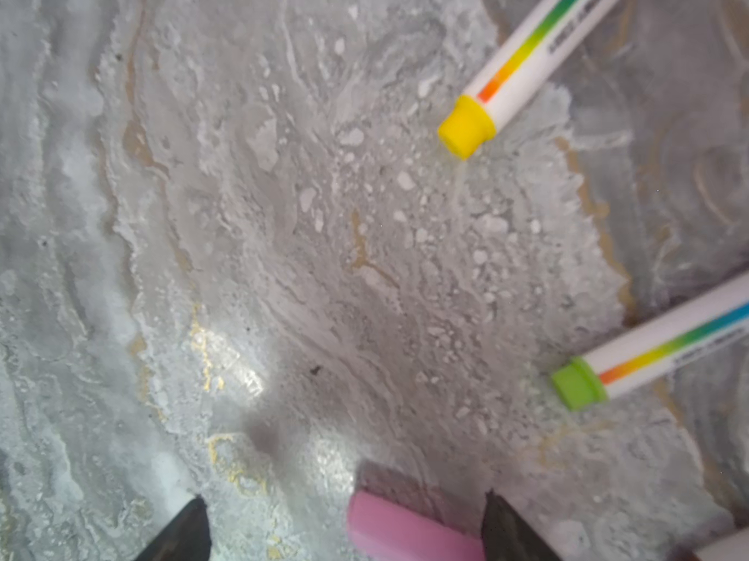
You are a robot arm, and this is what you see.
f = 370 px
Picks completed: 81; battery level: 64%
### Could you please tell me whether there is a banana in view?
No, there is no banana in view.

### How much up-down offset separates the short pink pen cap at (416, 548) from the TCP's approach line in the tool frame? I need it in cm. Count down as positive.
0.7

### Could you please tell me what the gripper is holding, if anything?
Nothing, it seems

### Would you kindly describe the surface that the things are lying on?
A grey, marble-patterned surface

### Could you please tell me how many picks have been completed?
81 picks

### Camera distance of the short pink pen cap at (416, 548)? I need it in cm.
9.5

